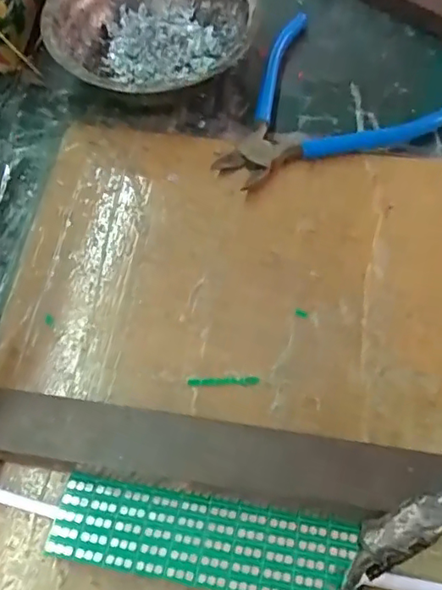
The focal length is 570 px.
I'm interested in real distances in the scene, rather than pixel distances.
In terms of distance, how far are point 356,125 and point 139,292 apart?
0.575 feet

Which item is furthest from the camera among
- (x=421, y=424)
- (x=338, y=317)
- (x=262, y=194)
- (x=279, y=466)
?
(x=262, y=194)

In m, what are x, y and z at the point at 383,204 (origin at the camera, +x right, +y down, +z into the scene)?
(0.092, -0.051, 0.328)

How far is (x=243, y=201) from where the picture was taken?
328mm

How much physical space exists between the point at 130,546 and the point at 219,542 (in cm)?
3.8

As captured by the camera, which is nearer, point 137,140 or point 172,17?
point 137,140

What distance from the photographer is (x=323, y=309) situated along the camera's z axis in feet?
0.969

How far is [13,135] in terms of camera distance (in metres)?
0.357

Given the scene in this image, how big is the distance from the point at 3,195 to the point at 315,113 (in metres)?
0.197

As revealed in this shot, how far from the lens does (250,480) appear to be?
239mm

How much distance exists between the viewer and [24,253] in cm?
31.6

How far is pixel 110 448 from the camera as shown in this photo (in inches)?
9.53

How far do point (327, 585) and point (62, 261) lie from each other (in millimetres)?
206

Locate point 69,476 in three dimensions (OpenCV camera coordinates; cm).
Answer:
(-6.9, 8.3, 25.2)

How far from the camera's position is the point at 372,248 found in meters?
0.314

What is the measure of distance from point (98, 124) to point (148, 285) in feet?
0.403

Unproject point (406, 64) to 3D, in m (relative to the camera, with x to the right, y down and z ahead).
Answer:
(0.120, -0.148, 0.380)

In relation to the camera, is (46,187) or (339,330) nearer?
(339,330)

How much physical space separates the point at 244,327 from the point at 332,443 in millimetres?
76

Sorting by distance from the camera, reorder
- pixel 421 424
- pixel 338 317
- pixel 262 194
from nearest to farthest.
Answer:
pixel 421 424 < pixel 338 317 < pixel 262 194

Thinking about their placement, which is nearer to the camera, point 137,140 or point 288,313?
point 288,313

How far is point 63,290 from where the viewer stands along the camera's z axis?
298mm

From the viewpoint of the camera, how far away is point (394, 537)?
196mm
